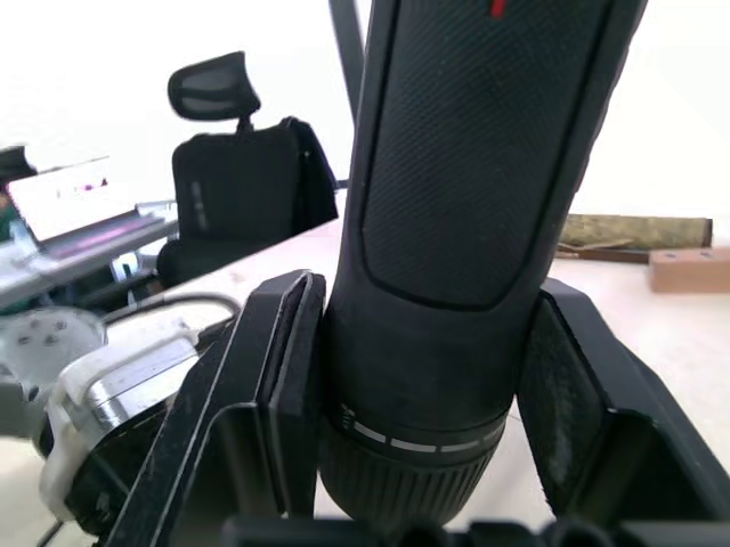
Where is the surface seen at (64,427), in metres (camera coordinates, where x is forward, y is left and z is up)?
(0.156, 0.107, -0.056)

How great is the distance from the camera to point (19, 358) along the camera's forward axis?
202 millimetres

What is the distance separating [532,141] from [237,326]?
50 mm

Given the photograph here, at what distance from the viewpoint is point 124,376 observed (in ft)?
0.507

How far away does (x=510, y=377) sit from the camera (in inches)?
3.08

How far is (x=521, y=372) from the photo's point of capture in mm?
80

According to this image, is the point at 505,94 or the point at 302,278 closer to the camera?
the point at 505,94

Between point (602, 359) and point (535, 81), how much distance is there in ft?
0.128

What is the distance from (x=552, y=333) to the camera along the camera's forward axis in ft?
0.228

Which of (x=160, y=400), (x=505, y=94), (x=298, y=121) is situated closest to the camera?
(x=505, y=94)

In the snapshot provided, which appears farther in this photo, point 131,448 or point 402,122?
point 131,448

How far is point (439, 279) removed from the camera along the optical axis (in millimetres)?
66

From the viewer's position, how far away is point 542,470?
72 millimetres

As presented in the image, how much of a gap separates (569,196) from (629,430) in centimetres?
3.3

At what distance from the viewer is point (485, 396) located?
7.6cm

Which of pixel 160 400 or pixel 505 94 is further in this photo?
pixel 160 400

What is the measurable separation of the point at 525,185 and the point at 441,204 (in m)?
0.012

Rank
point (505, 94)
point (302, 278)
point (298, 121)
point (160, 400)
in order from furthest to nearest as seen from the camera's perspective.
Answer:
point (298, 121) → point (160, 400) → point (302, 278) → point (505, 94)

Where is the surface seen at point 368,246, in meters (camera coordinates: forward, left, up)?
(0.068, -0.001, 0.003)

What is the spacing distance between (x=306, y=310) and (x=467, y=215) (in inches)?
1.25

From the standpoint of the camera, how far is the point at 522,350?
7.7 centimetres

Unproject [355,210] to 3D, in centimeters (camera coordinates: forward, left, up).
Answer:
(6.8, 0.2, 0.9)
